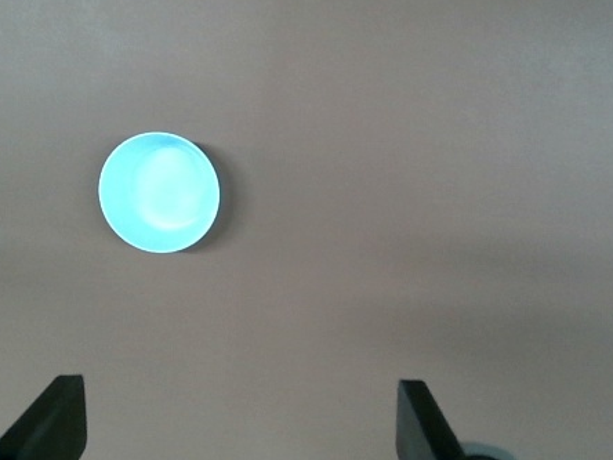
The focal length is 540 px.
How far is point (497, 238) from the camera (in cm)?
55.5
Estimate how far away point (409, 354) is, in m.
0.58
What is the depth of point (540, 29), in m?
0.52
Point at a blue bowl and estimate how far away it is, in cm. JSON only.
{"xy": [159, 184], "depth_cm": 55.8}
